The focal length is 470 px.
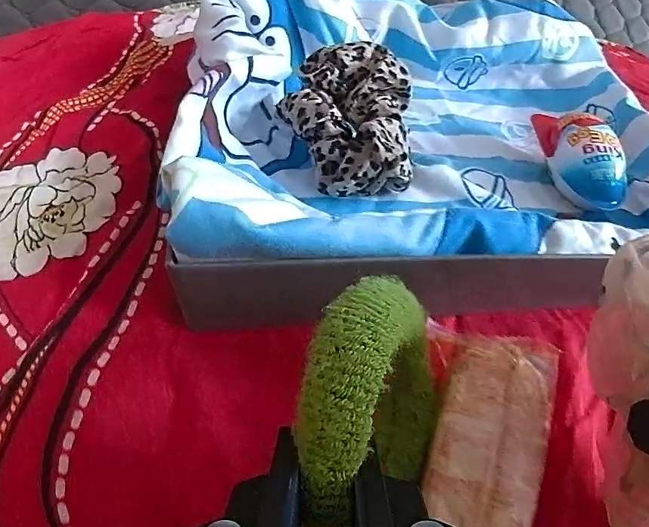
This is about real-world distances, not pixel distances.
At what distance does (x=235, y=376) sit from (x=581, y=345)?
147 millimetres

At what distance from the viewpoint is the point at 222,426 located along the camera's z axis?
0.153 m

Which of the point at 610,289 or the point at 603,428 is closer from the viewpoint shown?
the point at 610,289

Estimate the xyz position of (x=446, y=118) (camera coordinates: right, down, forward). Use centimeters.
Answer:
(8.0, -9.7, 29.2)

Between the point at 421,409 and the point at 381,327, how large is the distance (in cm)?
4.5

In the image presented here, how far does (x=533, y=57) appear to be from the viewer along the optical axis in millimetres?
301

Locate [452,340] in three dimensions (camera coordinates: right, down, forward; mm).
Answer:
(46, 27, 163)

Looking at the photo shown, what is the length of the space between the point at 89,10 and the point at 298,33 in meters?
0.342

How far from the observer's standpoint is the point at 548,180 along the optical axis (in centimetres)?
25.6

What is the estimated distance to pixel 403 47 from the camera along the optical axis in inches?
12.05

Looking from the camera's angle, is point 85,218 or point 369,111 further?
point 369,111

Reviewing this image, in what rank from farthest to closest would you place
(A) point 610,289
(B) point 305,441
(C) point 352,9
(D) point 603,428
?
(C) point 352,9 > (D) point 603,428 > (A) point 610,289 > (B) point 305,441

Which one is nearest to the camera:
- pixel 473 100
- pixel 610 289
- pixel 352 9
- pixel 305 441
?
pixel 305 441

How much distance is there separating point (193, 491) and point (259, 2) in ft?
0.896

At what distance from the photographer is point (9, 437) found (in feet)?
0.430

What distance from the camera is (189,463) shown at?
0.468ft

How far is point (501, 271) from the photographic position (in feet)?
0.561

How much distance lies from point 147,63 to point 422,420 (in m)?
0.316

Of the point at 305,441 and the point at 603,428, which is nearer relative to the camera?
the point at 305,441

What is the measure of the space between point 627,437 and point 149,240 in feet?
0.677

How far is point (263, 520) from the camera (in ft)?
0.257

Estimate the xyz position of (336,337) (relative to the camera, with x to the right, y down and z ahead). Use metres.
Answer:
(0.003, 0.017, 0.108)

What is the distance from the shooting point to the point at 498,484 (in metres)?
0.123
